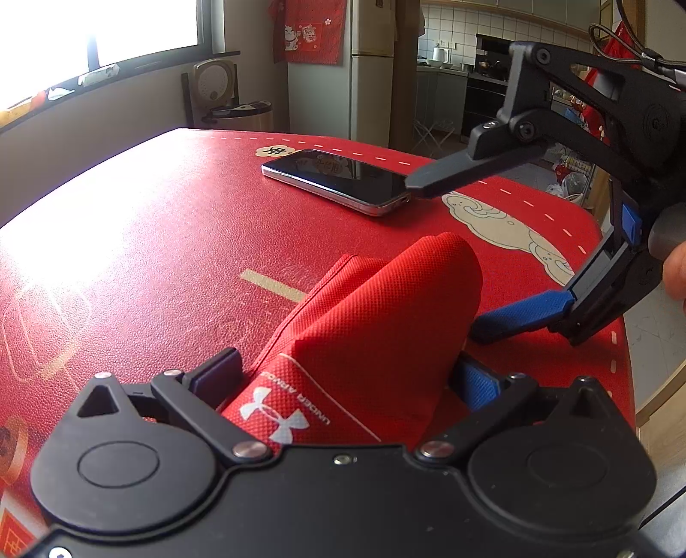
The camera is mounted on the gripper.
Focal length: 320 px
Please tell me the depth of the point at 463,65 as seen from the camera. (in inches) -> 94.9in
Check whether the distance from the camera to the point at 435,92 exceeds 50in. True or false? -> true
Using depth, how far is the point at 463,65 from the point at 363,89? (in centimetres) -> 169.8cm
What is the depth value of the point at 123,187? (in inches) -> 12.6in
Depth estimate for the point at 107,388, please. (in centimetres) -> 7.0cm
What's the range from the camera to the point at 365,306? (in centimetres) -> 9.8cm
